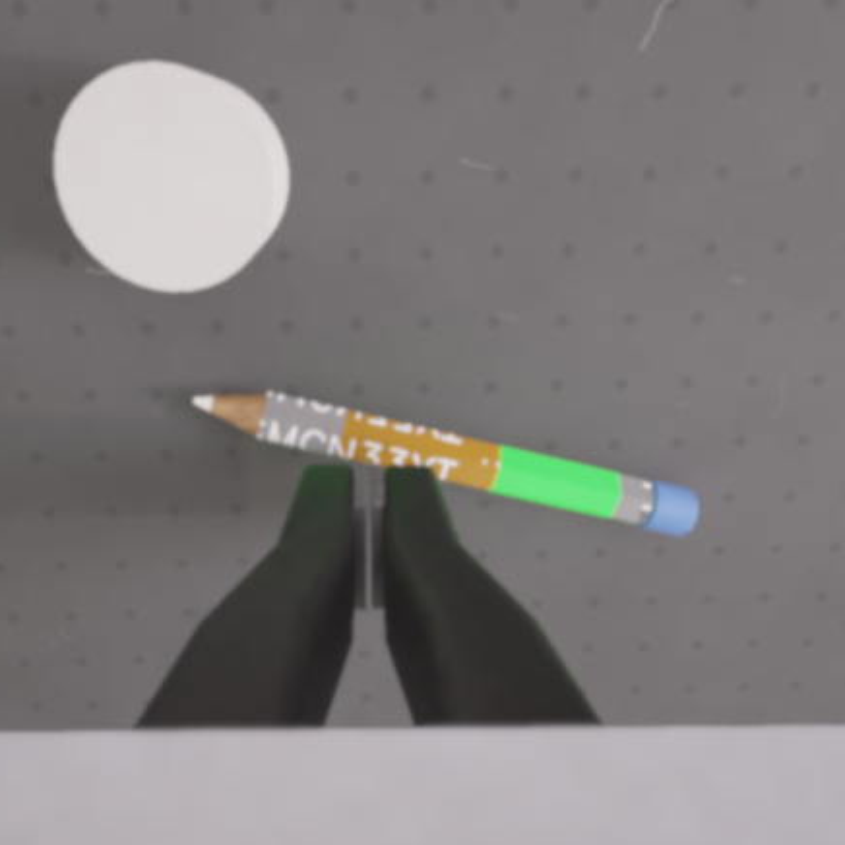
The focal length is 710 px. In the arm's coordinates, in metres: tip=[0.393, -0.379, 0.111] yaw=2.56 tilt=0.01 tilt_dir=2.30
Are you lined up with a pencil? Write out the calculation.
Pencil: pixel (458, 460)
Spot straight below the gripper: (367, 473)
Error right in the image: about 0.018 m
Error up in the image: about 0.007 m
Image right, in the arm's axes = (cos(yaw), sin(yaw)) = (cos(2.56), sin(2.56)) = (-0.836, 0.549)
Image up, in the arm's axes = (-sin(yaw), cos(yaw)) = (-0.549, -0.836)
Move = error right * image right + error up * image up = 0.018 * (-0.836, 0.549) + 0.007 * (-0.549, -0.836) = (-0.019, 0.004) m
Goal = tip + move = (0.393, -0.379) + (-0.019, 0.004) = (0.374, -0.375) m
Distance to move = sqrt((-0.019)^2 + 0.004^2) = 0.019 m
Lined up (within 0.02 m)? 0.019 < 0.02, so yes
